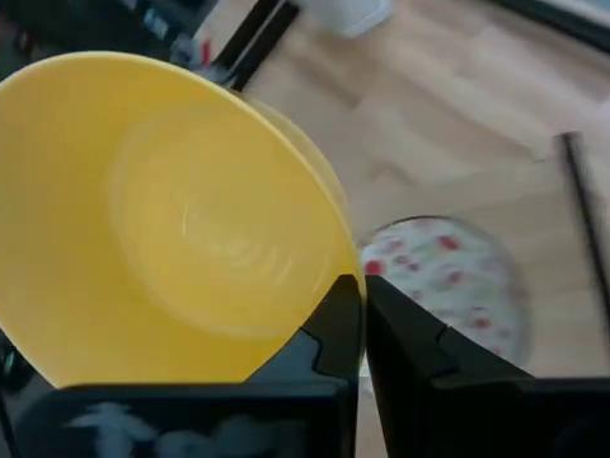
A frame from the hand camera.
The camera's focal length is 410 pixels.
- Give the range difference of the point at 463,313 relative to the point at 46,308.
- 5 in.
- How far is the point at 122,377 located from the yellow mini bowl @ 155,216?
- 2 in.
- Identify whichever of the point at 193,173 and the point at 79,391 lies farther from the camera.
- The point at 193,173.
- ok so the point at 481,19 and the point at 122,377, which one is further away from the camera in this shot
- The point at 481,19.
- Estimate how far from the lens the yellow mini bowl @ 155,216 is.
- 6 in.
- Camera distance of the point at 195,333?
- 6 in.
- How far is the point at 463,313 located from the point at 46,308?
- 9 in.
